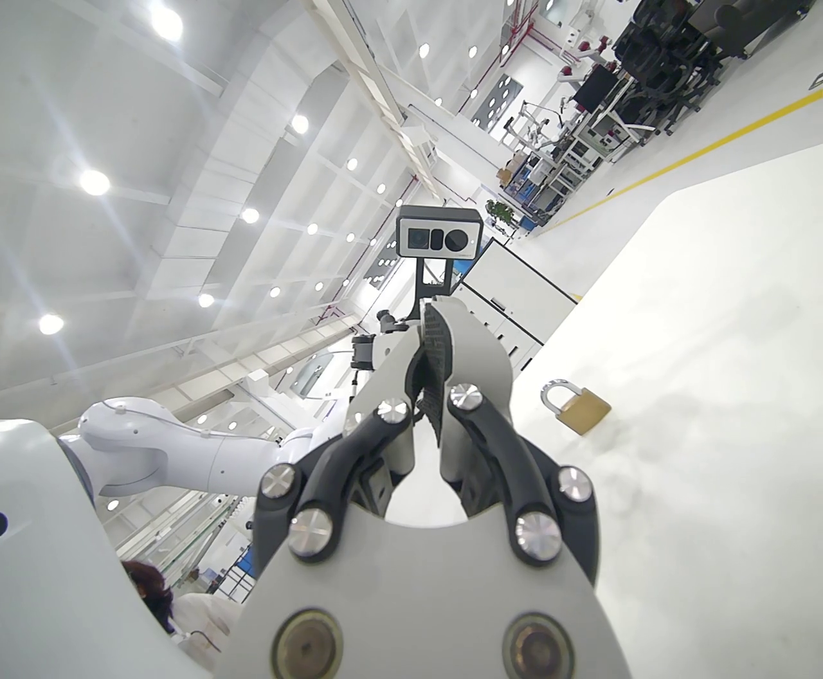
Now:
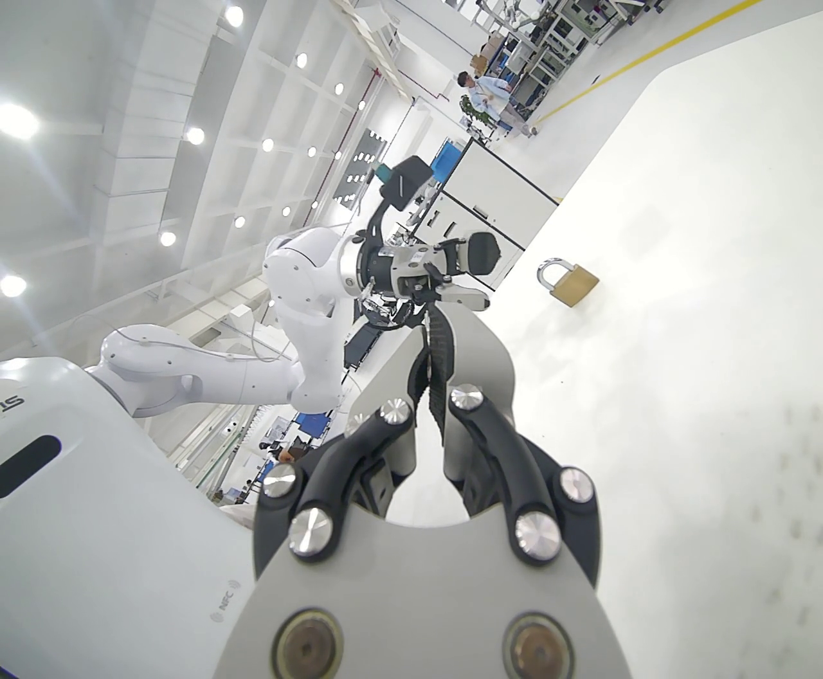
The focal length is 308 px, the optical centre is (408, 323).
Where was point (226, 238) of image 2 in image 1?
[259, 305]
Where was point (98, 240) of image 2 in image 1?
[142, 293]
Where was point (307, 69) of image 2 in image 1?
[356, 171]
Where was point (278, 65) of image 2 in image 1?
[331, 166]
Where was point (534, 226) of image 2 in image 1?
[552, 321]
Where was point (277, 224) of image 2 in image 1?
[308, 297]
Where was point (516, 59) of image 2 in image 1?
[537, 173]
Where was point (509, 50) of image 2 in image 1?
[531, 165]
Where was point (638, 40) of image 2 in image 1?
[649, 158]
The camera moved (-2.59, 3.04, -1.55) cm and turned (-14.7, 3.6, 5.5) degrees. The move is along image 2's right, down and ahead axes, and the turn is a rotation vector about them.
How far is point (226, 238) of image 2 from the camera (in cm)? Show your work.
In image 1: (259, 305)
Lens distortion: small
With the camera's turn undone = (259, 305) rotated by (14.7, -3.6, -5.5) degrees = (222, 238)
Parallax in x = 222 - 226 = -4 px, too small to triangulate
Depth by eye ≈ 488.7 cm
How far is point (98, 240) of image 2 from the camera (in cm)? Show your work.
In image 1: (142, 293)
Lens distortion: too large to triangulate
Depth by eye ≈ 308.0 cm
